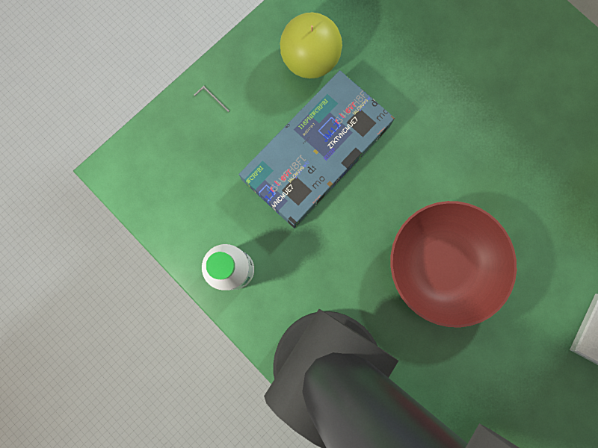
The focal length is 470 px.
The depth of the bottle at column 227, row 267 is 50.7 cm.
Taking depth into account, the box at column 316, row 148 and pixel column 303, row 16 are 16.6 cm apart.
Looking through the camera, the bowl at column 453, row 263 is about 61.9 cm away.
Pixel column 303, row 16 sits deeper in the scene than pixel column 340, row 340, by 12.8 cm.
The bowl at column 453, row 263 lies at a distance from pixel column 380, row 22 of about 35.2 cm.
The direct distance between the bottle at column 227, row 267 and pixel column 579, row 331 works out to 45.6 cm.
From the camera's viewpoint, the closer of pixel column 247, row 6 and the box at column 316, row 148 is the box at column 316, row 148.
